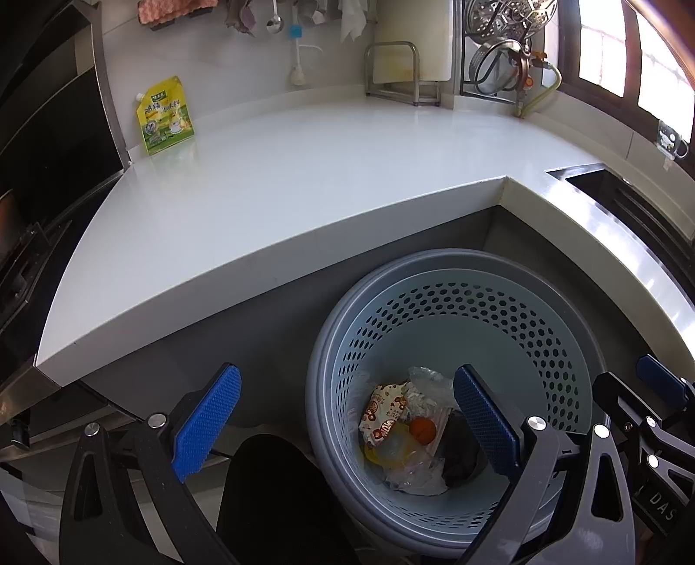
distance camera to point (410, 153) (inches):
10.1
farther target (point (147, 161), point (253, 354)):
point (147, 161)
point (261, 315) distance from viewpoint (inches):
8.0
